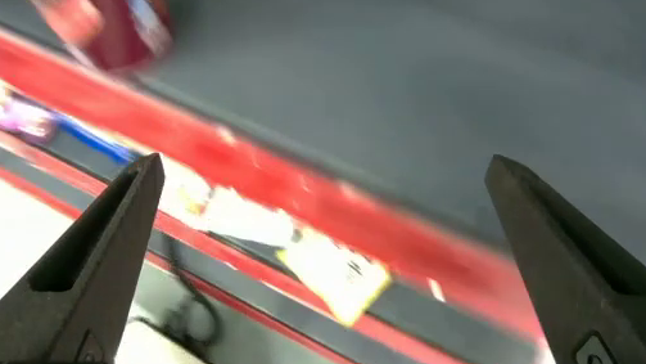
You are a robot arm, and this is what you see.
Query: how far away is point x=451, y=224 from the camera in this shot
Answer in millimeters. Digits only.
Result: 217
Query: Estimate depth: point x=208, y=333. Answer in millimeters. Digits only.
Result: 1053
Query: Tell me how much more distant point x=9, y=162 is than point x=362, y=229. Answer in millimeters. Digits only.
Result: 865
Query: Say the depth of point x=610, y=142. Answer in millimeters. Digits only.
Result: 242
